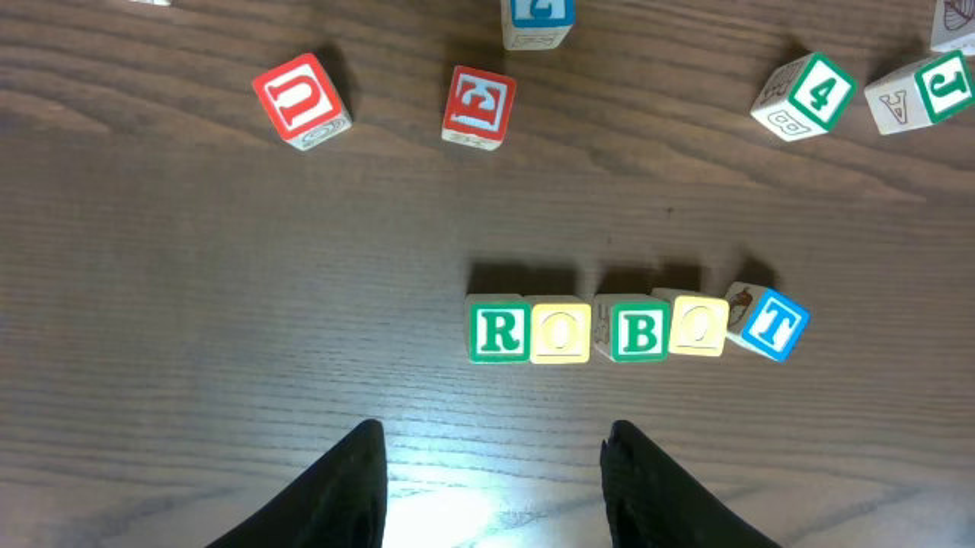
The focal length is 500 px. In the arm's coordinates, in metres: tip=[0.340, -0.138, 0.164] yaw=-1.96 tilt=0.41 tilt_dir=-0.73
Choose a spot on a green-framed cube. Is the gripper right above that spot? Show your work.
Green-framed cube: at (498, 312)
Going straight down, the gripper lands at: (443, 313)
Error right in the picture ≈ 0.025 m
Error up in the picture ≈ 0.005 m
Picture right, in the arm's axes = (cos(yaw), sin(yaw)) = (cos(-1.96), sin(-1.96)) = (-0.379, -0.925)
Picture up, in the arm's axes = (-sin(yaw), cos(yaw)) = (0.925, -0.379)
Move = error right × picture right + error up × picture up = 0.025 × (-0.379, -0.925) + 0.005 × (0.925, -0.379) = (-0.005, -0.025) m
Goal = tip + move = (0.340, -0.138) + (-0.005, -0.025) = (0.335, -0.163) m
Length of the move = √((-0.005)² + (-0.025)²) = 0.025 m
Lined up (within 0.02 m)? 0.025 ≥ 0.02, so no
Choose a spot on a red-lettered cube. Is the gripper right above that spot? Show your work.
Red-lettered cube: at (296, 90)
Going straight down, the gripper lands at: (443, 313)
Error right in the picture ≈ -0.067 m
Error up in the picture ≈ 0.105 m
Picture right, in the arm's axes = (cos(yaw), sin(yaw)) = (cos(-1.96), sin(-1.96)) = (-0.379, -0.925)
Picture up, in the arm's axes = (-sin(yaw), cos(yaw)) = (0.925, -0.379)
Move = error right × picture right + error up × picture up = -0.067 × (-0.379, -0.925) + 0.105 × (0.925, -0.379) = (0.123, 0.022) m
Goal = tip + move = (0.340, -0.138) + (0.123, 0.022) = (0.463, -0.116) m
Length of the move = √(0.123² + 0.022²) = 0.125 m
Lined up (within 0.02 m)? 0.125 ≥ 0.02, so no
